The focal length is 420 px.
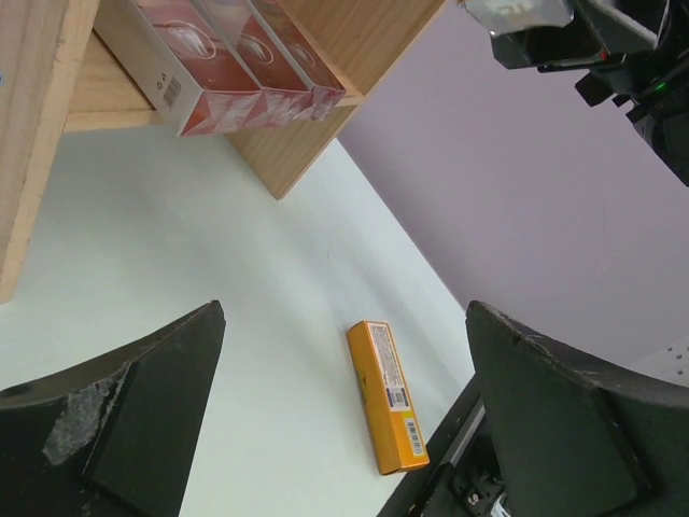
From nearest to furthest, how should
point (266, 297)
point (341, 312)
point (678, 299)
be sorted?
point (266, 297)
point (341, 312)
point (678, 299)

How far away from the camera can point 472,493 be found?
545 millimetres

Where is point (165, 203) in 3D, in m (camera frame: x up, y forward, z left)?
(0.063, 0.506, 0.221)

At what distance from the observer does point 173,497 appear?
10.6 centimetres

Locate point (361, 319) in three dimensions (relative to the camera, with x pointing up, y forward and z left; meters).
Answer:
(-0.097, 0.629, -0.023)

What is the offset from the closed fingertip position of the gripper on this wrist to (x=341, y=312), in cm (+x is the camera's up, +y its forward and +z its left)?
(-6.7, 45.9, 0.5)

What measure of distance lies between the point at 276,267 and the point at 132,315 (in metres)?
0.206

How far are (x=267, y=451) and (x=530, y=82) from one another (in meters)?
0.744

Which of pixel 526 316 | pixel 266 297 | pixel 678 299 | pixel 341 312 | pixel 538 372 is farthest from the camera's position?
pixel 526 316

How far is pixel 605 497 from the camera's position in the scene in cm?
7.0

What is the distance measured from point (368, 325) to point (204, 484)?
280 mm

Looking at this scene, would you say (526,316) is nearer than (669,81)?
No

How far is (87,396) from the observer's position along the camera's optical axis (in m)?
0.072

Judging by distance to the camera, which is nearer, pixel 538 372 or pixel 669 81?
pixel 538 372

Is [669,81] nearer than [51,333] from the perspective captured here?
Yes

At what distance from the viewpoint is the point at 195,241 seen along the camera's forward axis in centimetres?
50.5

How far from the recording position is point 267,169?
2.142 ft

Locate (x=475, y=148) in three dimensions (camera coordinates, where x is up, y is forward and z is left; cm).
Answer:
(21.5, 83.3, -25.9)

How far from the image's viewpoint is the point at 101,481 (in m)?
0.076

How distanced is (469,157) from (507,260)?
22.3 centimetres

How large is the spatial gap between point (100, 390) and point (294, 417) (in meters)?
0.416

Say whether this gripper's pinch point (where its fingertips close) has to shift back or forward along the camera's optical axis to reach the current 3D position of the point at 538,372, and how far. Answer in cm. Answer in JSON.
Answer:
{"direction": "back", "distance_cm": 5.8}

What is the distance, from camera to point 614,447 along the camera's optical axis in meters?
0.065

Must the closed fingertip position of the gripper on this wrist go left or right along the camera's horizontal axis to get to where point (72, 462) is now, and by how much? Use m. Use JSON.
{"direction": "left", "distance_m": 0.044}

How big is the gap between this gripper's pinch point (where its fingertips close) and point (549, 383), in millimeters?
78

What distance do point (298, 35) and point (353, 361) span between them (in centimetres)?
40.0

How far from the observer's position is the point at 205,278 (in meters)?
0.485
